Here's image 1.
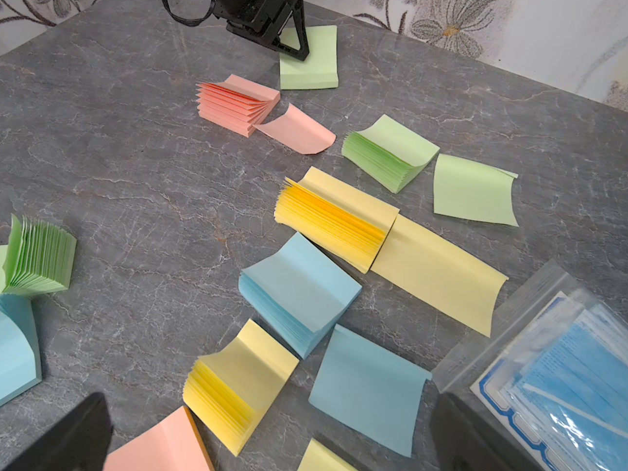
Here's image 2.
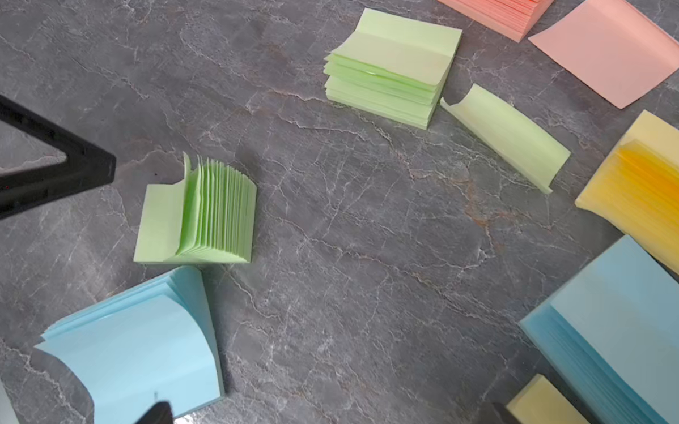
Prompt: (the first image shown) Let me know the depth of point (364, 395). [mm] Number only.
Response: 265

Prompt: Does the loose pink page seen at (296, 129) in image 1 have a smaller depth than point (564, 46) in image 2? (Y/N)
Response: N

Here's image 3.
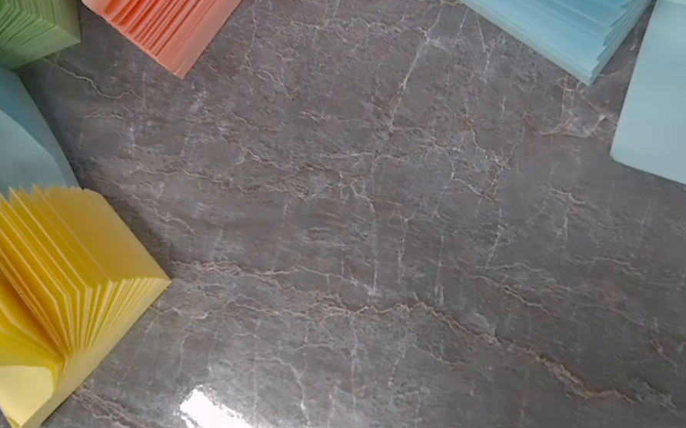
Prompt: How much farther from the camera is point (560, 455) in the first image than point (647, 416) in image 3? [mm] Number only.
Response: 95

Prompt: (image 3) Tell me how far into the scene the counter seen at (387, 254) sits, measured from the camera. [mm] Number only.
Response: 201

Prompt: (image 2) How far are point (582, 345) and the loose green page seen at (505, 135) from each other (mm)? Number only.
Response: 131

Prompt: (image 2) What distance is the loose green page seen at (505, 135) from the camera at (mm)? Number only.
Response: 265

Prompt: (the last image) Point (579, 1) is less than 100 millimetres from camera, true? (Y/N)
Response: N

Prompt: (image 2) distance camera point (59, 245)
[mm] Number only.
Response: 275

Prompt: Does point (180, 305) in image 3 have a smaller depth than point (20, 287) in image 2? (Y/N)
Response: Y

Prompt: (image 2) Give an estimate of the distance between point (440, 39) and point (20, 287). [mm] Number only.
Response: 348

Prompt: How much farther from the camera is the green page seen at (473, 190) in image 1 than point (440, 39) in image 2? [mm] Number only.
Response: 95

